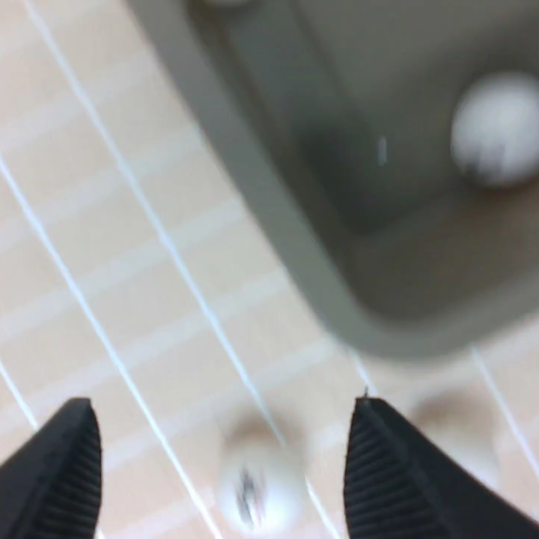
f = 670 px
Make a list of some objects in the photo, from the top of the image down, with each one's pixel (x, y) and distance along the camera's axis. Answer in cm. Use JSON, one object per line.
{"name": "white ball", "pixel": [460, 424], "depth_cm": 29.6}
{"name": "white ball", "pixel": [261, 489], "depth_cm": 30.1}

